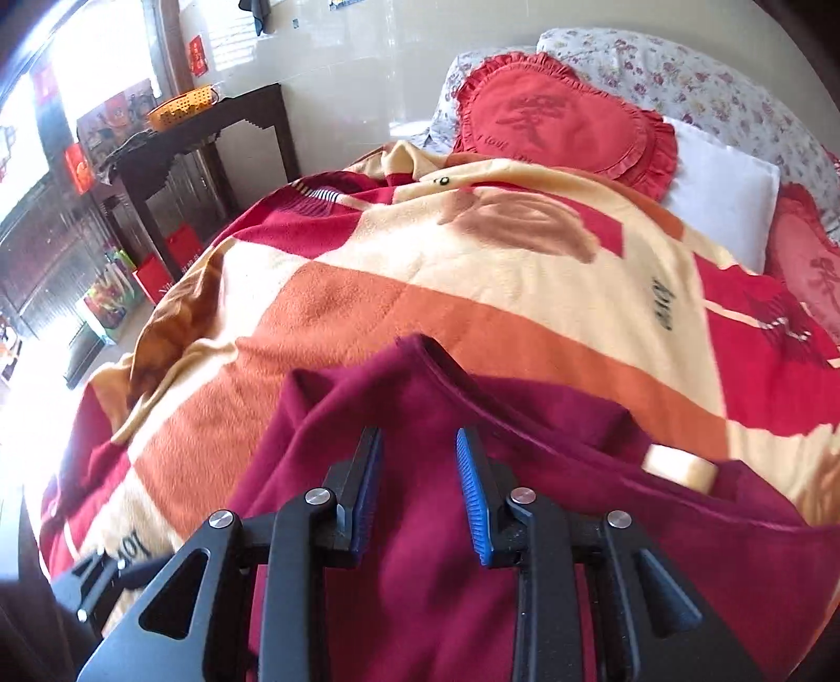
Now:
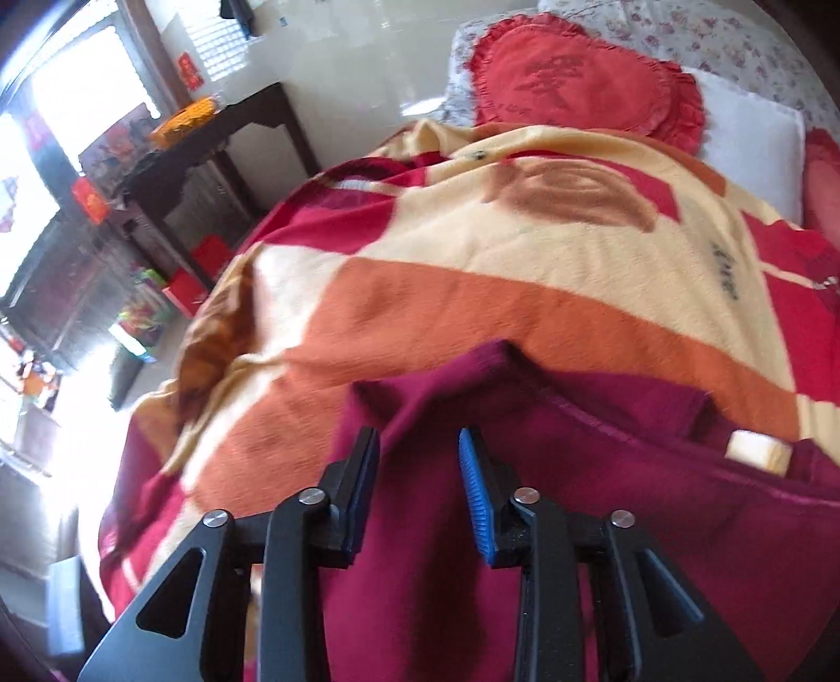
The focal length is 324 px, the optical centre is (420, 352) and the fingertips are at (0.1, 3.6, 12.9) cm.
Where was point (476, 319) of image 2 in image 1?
[411, 325]
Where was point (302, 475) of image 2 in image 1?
[240, 452]
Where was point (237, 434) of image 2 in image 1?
[185, 410]
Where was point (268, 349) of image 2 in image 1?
[224, 336]
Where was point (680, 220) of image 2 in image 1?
[622, 254]
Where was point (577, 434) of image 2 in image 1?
[489, 437]
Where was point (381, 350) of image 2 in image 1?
[323, 345]
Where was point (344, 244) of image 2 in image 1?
[307, 248]
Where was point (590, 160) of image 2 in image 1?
[546, 195]
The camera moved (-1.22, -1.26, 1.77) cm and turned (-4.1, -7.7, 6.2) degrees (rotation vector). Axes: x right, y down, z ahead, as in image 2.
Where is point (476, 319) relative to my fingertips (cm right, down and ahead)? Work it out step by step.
Match in image 1: (411, 325)
Lens distortion: small
Without the rotation = (411, 325) rotated by (4.1, 7.7, -6.2) degrees = (451, 300)
Disparity in x = 451 - 476 = -25 px
Pixels from centre = 451 - 420 = 31 px
Depth = (focal length * move right - pixels from centre * move ahead) / disparity = (324 * (-1.22) - 31 * 1.77) / (-25) = (-395.28 - 54.87) / (-25) = -450.15 / (-25) = 18.0 cm
Right of the camera = (x - centre x) * depth / focal length = (476 - 420) * 18.0 / 324 = 3.1 cm
Down from the camera = (y - centre y) * depth / focal length = (319 - 352) * 18.0 / 324 = -1.8 cm
Offset = (right, down, depth) - fingertips = (3.1, -1.8, 18.0) - (0.1, 3.6, 12.9) = (3.0, -5.4, 5.1) cm
Would closing now pinch that exact spot? no
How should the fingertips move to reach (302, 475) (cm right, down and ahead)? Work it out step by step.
Match in image 1: (240, 452)
Lens distortion: too large to triangulate
Depth: about 17.8 cm
Right of the camera: about -7.3 cm
Down from the camera: about 7.5 cm
Offset = (right, down, depth) - fingertips = (-7.3, 7.5, 17.8) - (0.1, 3.6, 12.9) = (-7.4, 3.9, 4.9) cm
Would closing now pinch that exact spot? no
